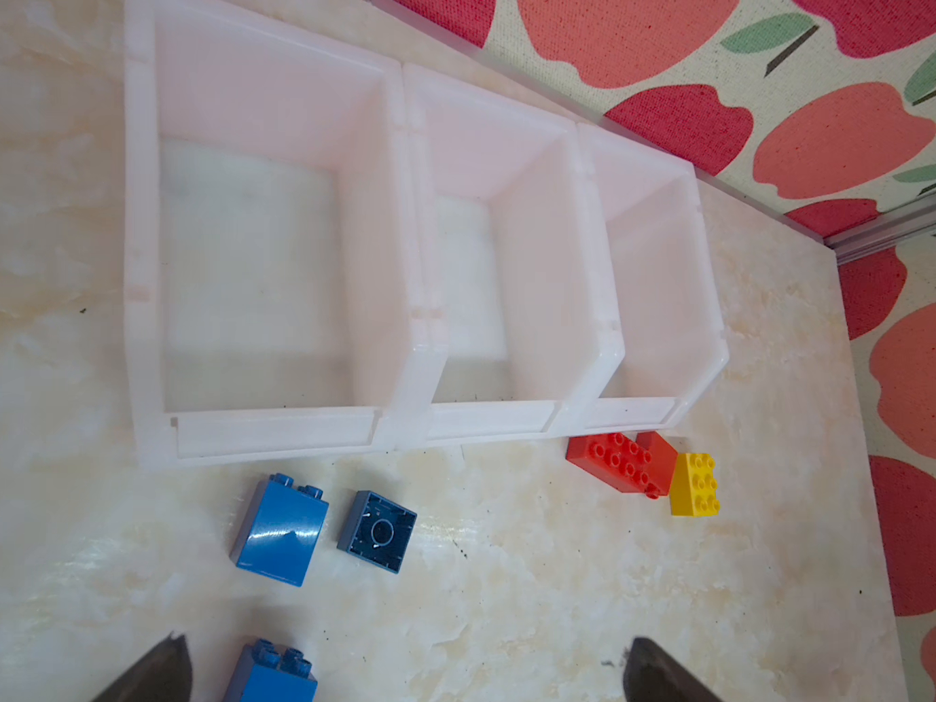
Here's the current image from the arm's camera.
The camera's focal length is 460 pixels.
The arm sets a ruler down so it separates the blue block at (277, 536) from the yellow lego at (694, 485). Which side of the ruler is the blue block at (277, 536) on in the image, left or right?
(a) left
(b) right
Answer: a
Because of the yellow lego at (694, 485), which side of the frame is the safe lane, right or left?
(a) left
(b) right
Answer: a
Would the horizontal pixel coordinate of the centre be larger than that of the blue block at (277, 536)?
(a) yes
(b) no
Answer: a
A list sorted from nearest to farthest from the camera puts the blue block at (277, 536) before the yellow lego at (694, 485). Is that order wrong or correct?
(a) correct
(b) wrong
Answer: a
Does the yellow lego at (694, 485) miss out on being the more distant of it and the blue block at (277, 536) from the lens?
(a) no
(b) yes
Answer: a
